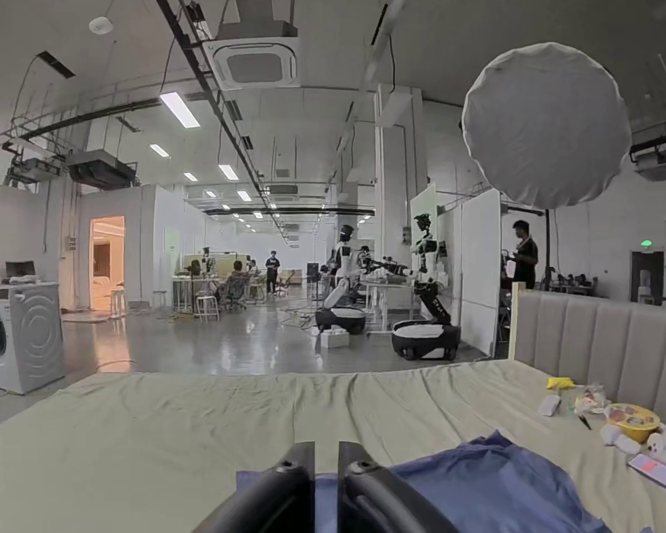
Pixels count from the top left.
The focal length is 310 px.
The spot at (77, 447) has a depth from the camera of 51.4 cm.
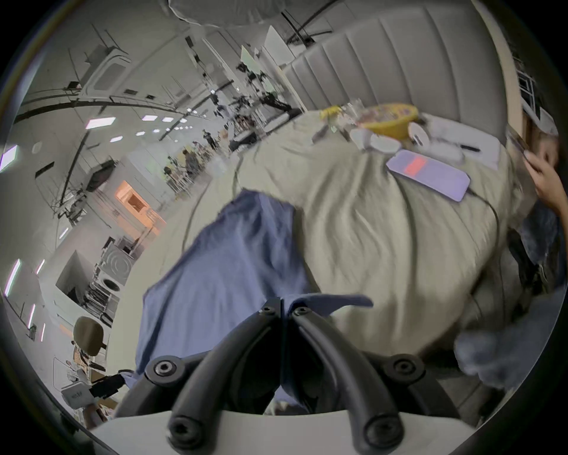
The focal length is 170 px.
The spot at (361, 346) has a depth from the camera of 14.6 cm.
